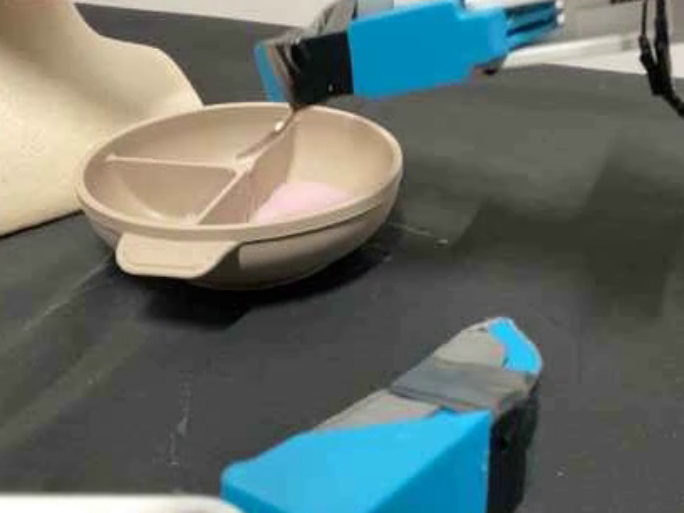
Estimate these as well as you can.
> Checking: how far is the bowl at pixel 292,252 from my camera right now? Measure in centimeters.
~34.7 centimeters
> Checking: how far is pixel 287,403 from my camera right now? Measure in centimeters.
~31.1 centimeters
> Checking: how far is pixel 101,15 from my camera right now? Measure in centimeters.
~81.3 centimeters
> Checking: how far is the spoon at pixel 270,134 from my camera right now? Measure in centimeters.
~46.6 centimeters
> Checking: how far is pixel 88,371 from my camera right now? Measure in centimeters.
~33.9 centimeters
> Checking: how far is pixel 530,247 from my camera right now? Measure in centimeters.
~39.7 centimeters
